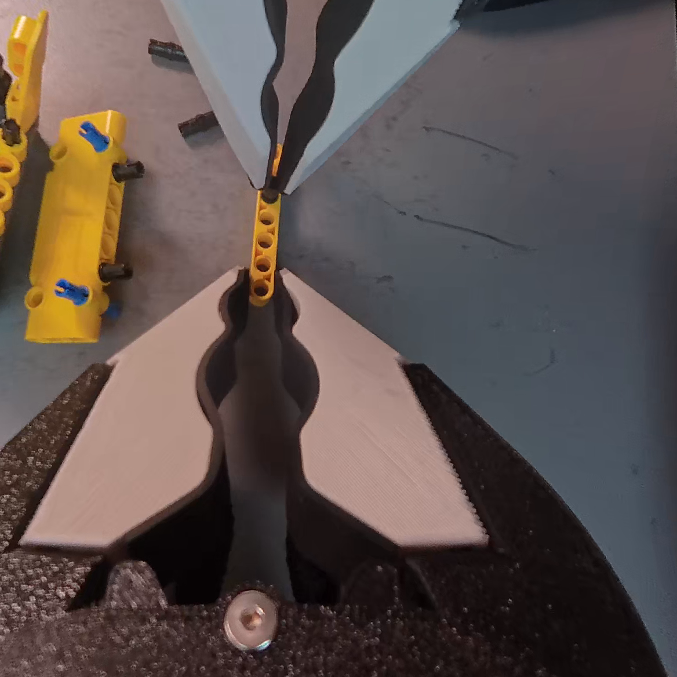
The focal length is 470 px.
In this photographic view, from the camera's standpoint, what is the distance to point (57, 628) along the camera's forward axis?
48mm

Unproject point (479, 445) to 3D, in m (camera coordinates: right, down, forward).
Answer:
(0.023, 0.018, 0.084)

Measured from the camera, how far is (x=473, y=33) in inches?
7.70

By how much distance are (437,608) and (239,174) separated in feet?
0.461

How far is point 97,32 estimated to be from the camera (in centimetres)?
15.3

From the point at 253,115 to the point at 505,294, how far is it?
10.9cm

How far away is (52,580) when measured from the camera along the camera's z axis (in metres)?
0.055

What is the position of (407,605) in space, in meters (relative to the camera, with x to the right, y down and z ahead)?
(0.008, 0.034, 0.064)

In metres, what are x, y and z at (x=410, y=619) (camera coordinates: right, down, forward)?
(0.007, 0.032, 0.056)

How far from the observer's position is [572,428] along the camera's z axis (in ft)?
0.565

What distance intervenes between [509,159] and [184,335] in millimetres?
148

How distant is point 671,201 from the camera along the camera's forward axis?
0.203 meters

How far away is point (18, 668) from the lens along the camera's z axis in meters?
0.044

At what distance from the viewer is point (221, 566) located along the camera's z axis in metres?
0.133

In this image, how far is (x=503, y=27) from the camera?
0.200 metres
